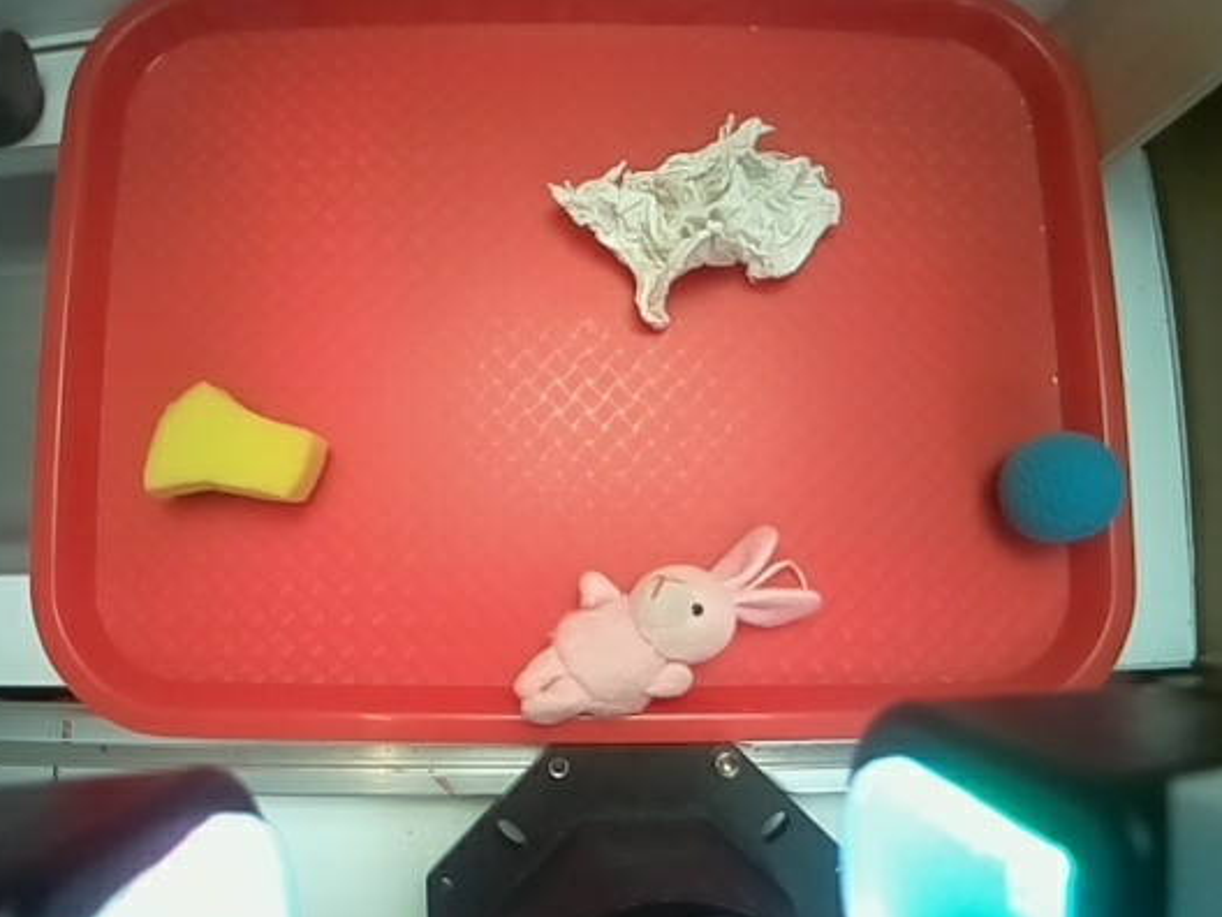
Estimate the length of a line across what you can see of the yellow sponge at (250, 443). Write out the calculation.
Actual span ≈ 6.0 cm
Edges: (150, 438), (326, 447)
Span in pixels = sqrt((326 - 150)^2 + (447 - 438)^2) = 176 px
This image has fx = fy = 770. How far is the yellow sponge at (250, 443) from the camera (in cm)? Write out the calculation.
Distance = focal length * actual span / span in pixels = 770 * 6.0 / 176 = 26.2 cm
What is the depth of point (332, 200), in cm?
29.3
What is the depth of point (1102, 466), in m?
0.265
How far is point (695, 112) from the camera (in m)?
0.295
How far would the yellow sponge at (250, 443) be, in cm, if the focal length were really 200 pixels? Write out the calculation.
Distance = focal length * actual span / span in pixels = 200 * 6.0 / 176 = 6.8 cm
